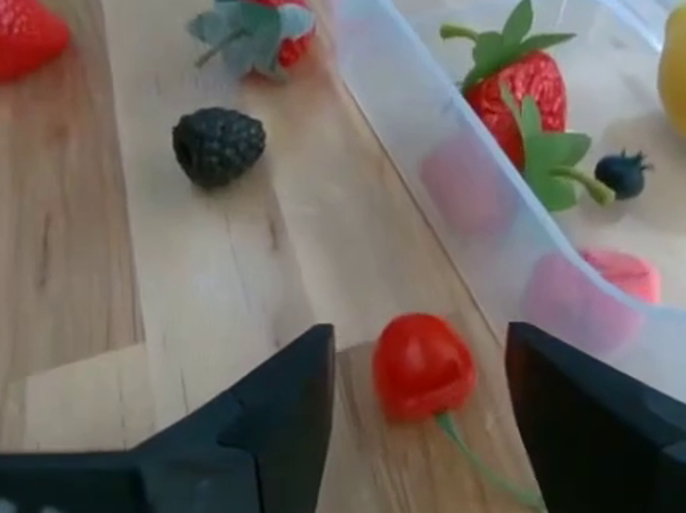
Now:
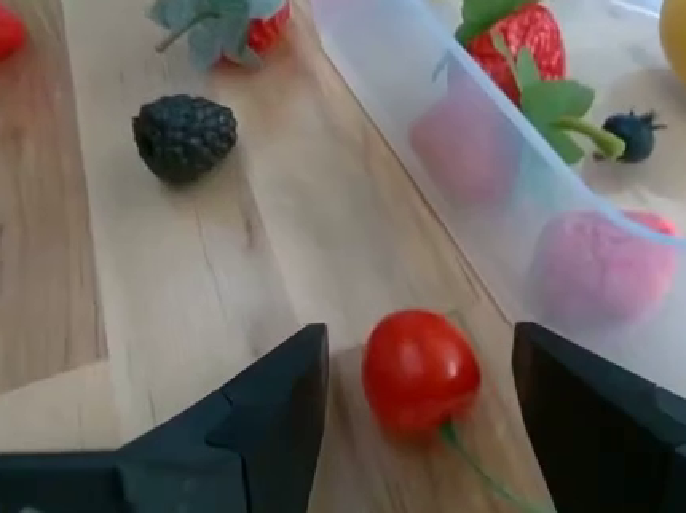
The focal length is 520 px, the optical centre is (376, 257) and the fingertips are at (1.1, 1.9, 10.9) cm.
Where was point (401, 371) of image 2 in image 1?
[406, 366]
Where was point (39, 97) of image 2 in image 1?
[81, 99]
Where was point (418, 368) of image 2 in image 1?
[421, 364]
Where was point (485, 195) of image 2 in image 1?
[483, 229]
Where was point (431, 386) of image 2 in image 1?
[431, 380]
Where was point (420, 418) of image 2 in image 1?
[421, 407]
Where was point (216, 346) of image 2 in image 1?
[241, 336]
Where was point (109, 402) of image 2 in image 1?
[146, 381]
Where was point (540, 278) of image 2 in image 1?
[532, 300]
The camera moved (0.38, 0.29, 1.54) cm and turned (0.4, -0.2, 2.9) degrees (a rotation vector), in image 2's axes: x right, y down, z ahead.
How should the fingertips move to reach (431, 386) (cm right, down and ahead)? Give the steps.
Same point in image 1: (431, 380)
Lens distortion: small
Without the rotation = (431, 380) rotated by (-0.4, 0.2, -2.9) degrees = (439, 381)
Parallax in x = 439 - 431 = 8 px, too small to triangulate
Depth ~ 10.1 cm
Right of the camera = (x - centre x) * depth / focal length = (431 - 376) * 10.1 / 520 = 1.1 cm
Down from the camera = (y - centre y) * depth / focal length = (386 - 257) * 10.1 / 520 = 2.5 cm
From the fingertips = (right, down, depth) - fingertips = (1.1, 2.5, 10.1) - (1.1, 1.9, 10.9) = (0.0, 0.6, -0.8) cm
Between the fingers? yes
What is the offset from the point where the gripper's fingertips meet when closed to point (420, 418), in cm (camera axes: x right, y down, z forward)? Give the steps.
Same point in image 1: (421, 407)
Lens distortion: small
Without the rotation = (421, 407) rotated by (-0.4, 0.2, -2.9) degrees = (431, 408)
Parallax in x = 431 - 420 = 11 px
Pixels from centre = 431 - 376 = 55 px
Depth = (focal length * move right - pixels from centre * move ahead) / parallax = (520 * 0.38 - 55 * 1.54) / 11 = (197.6 - 84.7) / 11 = 112.9 / 11 = 10.3 cm
Right of the camera = (x - centre x) * depth / focal length = (420 - 376) * 10.3 / 520 = 0.9 cm
Down from the camera = (y - centre y) * depth / focal length = (418 - 257) * 10.3 / 520 = 3.2 cm
From the fingertips = (right, down, depth) - fingertips = (0.9, 3.2, 10.3) - (1.1, 1.9, 10.9) = (-0.2, 1.3, -0.6) cm
Between the fingers? maybe
